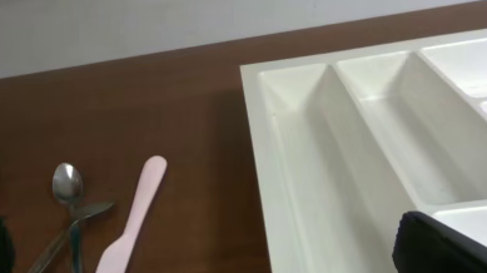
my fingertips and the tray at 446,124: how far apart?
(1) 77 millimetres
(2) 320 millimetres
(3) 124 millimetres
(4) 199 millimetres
(2) 320 millimetres
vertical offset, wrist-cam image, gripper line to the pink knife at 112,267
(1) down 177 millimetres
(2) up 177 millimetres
(1) down 177 millimetres
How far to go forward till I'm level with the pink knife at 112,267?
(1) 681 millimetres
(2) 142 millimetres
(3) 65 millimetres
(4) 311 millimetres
(2) 142 millimetres
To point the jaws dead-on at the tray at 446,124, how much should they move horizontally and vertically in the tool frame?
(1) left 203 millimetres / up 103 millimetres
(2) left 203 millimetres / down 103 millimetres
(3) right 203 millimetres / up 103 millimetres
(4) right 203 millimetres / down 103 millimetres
(4) right 203 millimetres / down 103 millimetres
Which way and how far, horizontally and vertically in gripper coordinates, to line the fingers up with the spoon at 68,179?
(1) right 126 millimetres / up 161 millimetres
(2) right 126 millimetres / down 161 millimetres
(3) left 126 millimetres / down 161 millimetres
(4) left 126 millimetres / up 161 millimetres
(3) left 126 millimetres / down 161 millimetres
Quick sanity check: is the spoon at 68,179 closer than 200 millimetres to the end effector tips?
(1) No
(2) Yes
(1) No
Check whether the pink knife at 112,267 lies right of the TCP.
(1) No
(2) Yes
(1) No
